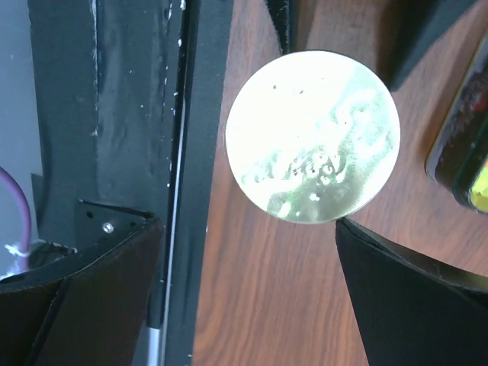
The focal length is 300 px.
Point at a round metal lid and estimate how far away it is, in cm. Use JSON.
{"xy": [313, 130], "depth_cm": 14.3}
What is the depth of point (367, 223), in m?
0.23
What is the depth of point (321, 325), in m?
0.27
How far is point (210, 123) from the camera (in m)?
0.24
